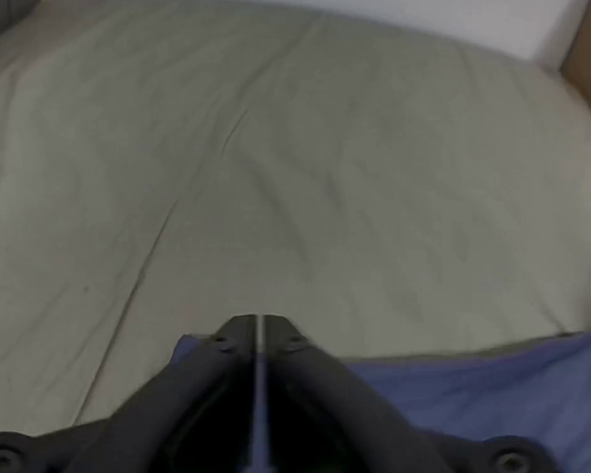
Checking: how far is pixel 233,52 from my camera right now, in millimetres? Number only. 507
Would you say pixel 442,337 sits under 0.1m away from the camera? No.
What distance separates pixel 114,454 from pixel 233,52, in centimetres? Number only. 56.6
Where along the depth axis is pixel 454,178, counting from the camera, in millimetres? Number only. 400
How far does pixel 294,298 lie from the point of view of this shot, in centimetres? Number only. 27.7
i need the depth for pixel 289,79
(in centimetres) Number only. 47.7
